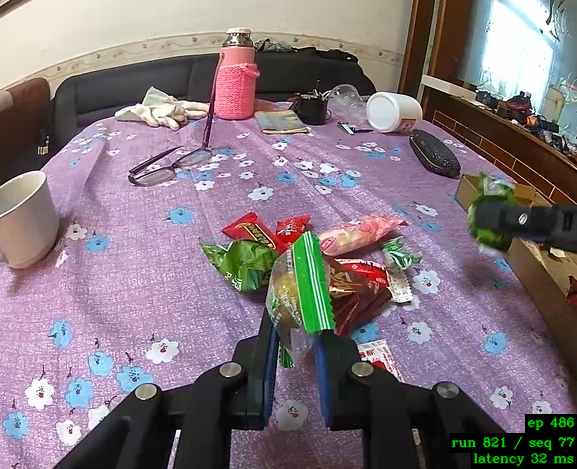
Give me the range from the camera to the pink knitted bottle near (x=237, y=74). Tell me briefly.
Looks like 44.7 cm.
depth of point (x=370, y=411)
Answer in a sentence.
I'd say 6.0 cm.
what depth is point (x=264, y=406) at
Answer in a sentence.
I'd estimate 6.7 cm.
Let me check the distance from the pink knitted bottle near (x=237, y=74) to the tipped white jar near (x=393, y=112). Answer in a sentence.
That's roughly 30.5 cm.
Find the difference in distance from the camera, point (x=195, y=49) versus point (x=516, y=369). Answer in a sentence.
The gap is 112.7 cm.
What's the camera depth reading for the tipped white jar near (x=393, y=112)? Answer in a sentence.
It's 47.9 cm away.
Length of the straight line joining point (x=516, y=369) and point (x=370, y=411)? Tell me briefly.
Close to 18.1 cm.
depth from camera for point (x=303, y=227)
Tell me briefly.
Maybe 23.3 cm.
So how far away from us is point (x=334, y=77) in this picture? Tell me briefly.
Depth: 137.4 cm.
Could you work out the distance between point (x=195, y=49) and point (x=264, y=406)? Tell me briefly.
About 171.6 cm.
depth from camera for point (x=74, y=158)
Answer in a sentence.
Point (x=74, y=158) sits about 33.5 cm away.
